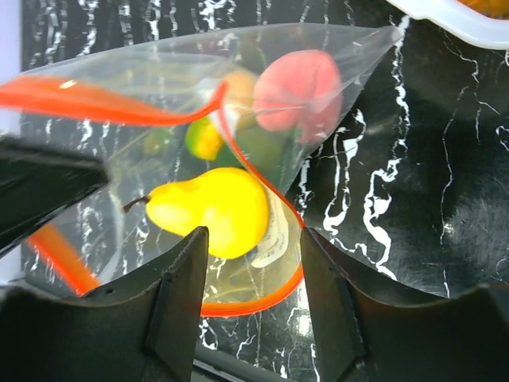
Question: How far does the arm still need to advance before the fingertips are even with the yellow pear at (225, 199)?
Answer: About 2.4 inches

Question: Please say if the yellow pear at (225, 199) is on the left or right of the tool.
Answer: Left

